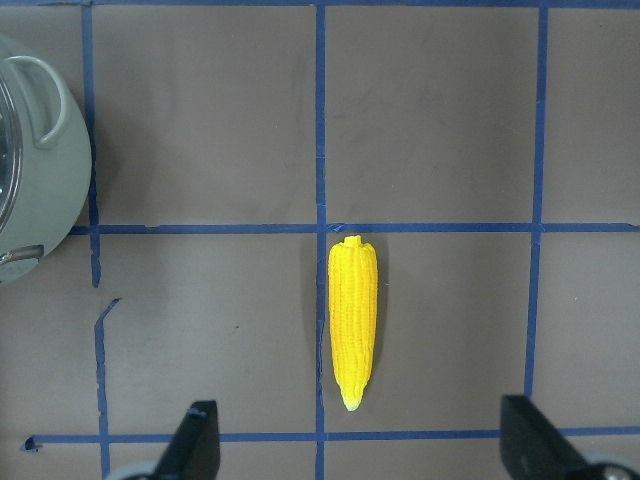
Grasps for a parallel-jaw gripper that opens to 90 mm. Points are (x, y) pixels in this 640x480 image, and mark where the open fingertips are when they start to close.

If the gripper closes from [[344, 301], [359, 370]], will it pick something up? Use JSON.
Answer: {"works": false, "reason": "too_narrow"}

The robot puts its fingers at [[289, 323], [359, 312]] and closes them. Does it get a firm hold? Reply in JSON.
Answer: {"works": false, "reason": "finger_hits_object"}

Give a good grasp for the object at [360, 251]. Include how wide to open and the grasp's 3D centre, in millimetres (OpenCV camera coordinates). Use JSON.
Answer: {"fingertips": [[319, 322], [384, 321]], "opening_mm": 70, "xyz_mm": [33, 87, 499]}

